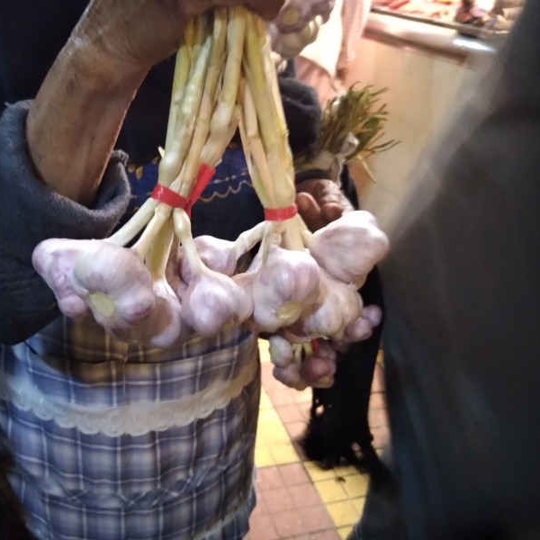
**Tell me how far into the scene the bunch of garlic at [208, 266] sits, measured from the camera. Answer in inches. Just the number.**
27.2

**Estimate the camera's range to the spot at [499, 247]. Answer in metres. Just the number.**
0.706

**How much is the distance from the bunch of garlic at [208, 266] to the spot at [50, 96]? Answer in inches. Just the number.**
7.3

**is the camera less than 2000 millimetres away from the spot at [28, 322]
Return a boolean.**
true

